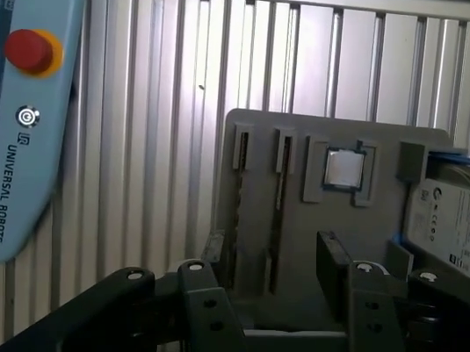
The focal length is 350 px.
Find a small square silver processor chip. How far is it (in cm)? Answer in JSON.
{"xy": [345, 168], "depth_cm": 30.2}
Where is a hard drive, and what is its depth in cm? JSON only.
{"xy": [466, 228], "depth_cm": 24.2}
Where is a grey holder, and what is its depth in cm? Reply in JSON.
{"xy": [316, 220], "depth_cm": 31.5}
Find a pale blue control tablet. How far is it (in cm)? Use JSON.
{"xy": [18, 88], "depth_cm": 26.5}
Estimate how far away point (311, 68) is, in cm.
31.2
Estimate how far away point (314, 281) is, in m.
0.321
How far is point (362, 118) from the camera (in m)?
0.317
